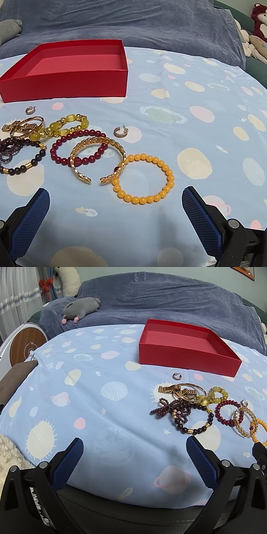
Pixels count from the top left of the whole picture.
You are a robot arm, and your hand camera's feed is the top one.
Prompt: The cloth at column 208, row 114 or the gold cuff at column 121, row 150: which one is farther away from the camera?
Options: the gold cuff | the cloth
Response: the cloth

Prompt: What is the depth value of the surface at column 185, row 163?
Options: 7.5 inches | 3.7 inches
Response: 7.5 inches

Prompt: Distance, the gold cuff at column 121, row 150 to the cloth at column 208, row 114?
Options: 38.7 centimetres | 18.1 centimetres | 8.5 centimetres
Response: 18.1 centimetres

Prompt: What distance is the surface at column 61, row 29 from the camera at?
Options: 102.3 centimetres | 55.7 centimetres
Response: 102.3 centimetres

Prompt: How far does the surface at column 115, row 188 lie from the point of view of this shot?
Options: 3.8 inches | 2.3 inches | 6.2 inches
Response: 6.2 inches

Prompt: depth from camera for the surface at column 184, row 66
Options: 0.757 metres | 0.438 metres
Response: 0.438 metres

